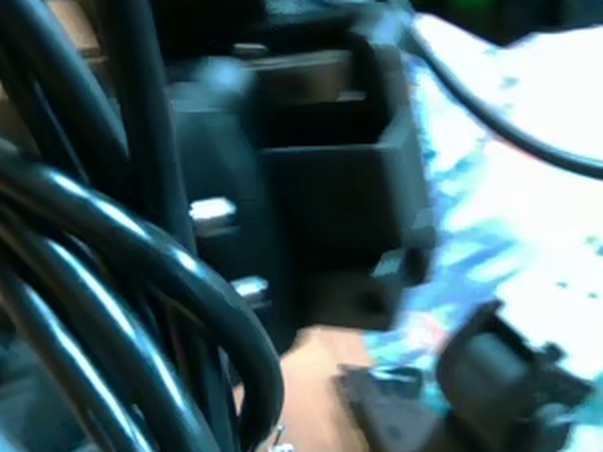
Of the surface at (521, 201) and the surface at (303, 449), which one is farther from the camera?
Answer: The surface at (521, 201).
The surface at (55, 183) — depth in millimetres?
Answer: 78 mm.
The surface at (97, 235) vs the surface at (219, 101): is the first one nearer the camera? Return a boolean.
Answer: True
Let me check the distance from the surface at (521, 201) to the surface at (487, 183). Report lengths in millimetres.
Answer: 69 mm.
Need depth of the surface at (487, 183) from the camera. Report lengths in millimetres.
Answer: 1051 mm.
